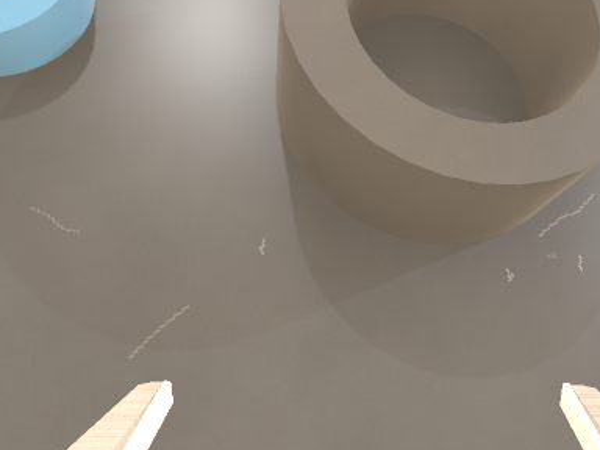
point (149, 399) range from camera:
4.3 inches
point (14, 300) depth estimate:
6.6 inches
depth at point (463, 114):
7.9 inches
depth order point (291, 47) vs point (299, 208) - farther:
point (299, 208)
point (396, 425) camera depth:
6.4 inches
